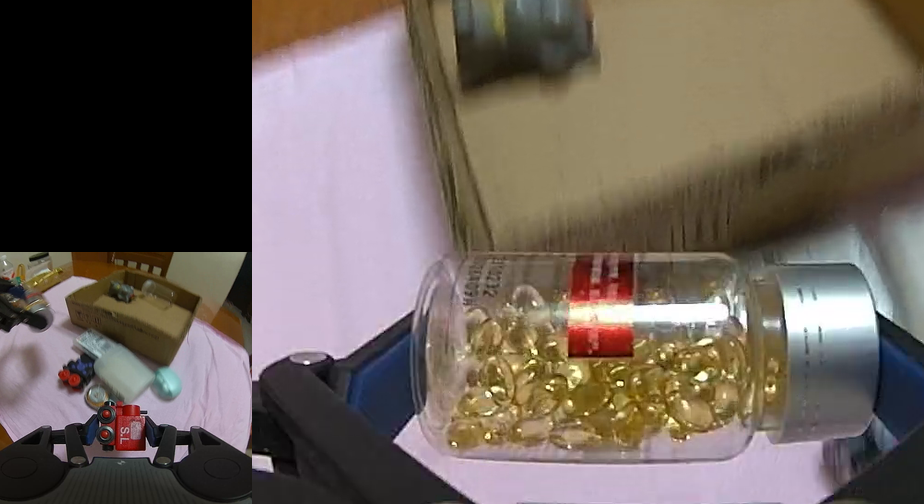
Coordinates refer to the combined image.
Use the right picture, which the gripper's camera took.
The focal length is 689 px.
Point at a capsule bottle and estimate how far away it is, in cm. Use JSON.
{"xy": [621, 353], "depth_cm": 11.8}
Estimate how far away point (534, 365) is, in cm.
11.7
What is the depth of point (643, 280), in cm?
12.8
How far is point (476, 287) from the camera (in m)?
0.125
